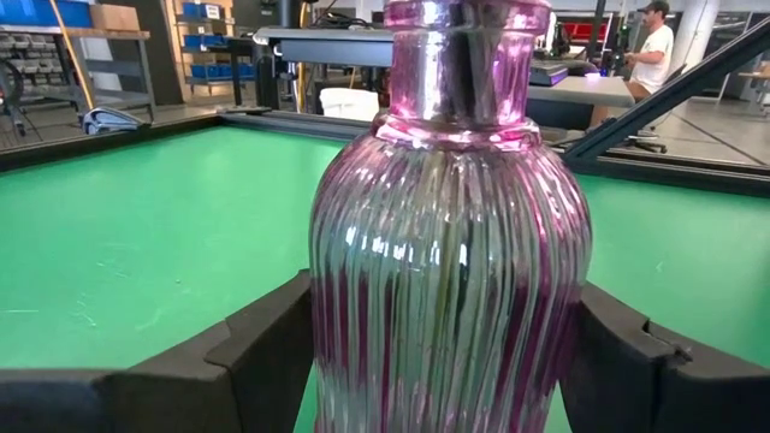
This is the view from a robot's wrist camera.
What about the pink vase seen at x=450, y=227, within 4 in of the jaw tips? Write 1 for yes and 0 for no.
1

